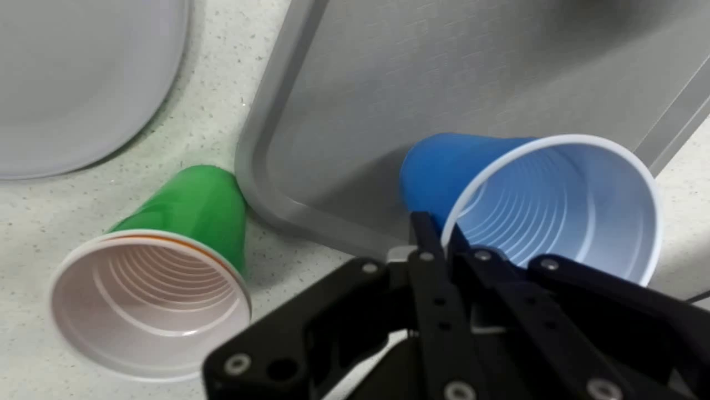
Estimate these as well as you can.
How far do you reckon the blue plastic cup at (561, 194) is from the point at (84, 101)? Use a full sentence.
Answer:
The distance from the blue plastic cup at (561, 194) to the point at (84, 101) is 28.4 cm.
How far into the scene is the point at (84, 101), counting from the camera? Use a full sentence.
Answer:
The point at (84, 101) has a depth from the camera of 25.9 cm.
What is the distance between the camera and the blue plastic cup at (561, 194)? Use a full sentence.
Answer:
The blue plastic cup at (561, 194) has a depth from the camera of 18.6 cm.
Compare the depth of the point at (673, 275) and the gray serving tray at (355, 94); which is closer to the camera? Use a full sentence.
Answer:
Comparing the point at (673, 275) and the gray serving tray at (355, 94), the smaller distance from the camera belongs to the gray serving tray at (355, 94).
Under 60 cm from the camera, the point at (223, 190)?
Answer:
Yes.
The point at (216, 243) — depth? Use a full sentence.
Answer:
The point at (216, 243) has a depth from the camera of 20.4 cm.
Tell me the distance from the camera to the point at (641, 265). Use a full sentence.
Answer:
From where the picture was taken, the point at (641, 265) is about 15.8 cm away.
